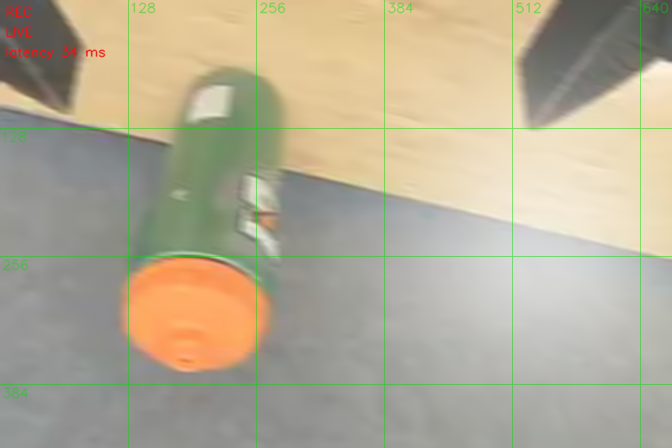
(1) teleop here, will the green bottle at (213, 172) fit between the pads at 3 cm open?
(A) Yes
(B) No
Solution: (B) No
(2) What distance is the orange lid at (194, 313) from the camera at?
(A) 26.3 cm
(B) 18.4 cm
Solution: (A) 26.3 cm
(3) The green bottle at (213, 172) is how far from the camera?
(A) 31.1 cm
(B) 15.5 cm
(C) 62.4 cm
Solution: (A) 31.1 cm
